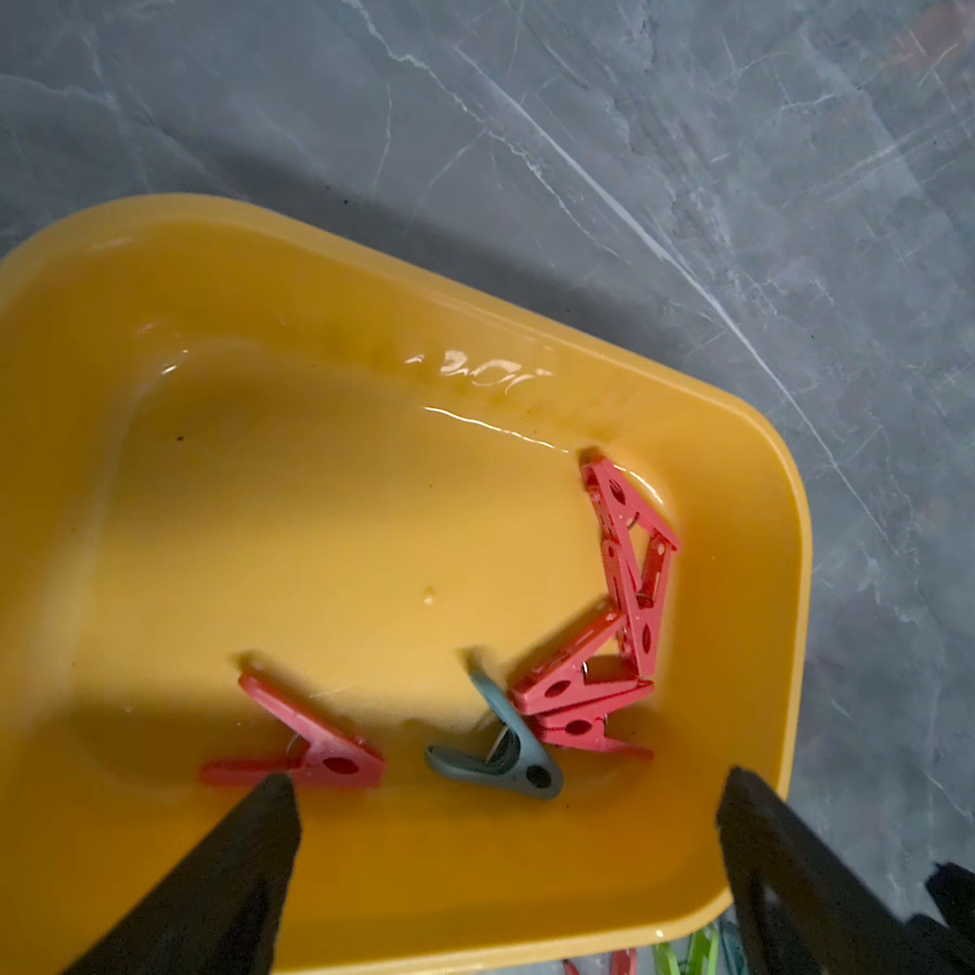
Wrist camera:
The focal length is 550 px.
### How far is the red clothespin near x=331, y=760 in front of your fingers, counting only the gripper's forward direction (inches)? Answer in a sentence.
Counting only the direction the gripper points, the red clothespin near x=331, y=760 is ahead of the jaw tips by 2.5 inches.

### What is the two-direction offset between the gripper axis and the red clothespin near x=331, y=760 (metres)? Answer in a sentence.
In gripper coordinates, pointing the fingers straight at the red clothespin near x=331, y=760 calls for a shift of 0.063 metres to the left and 0.070 metres down.

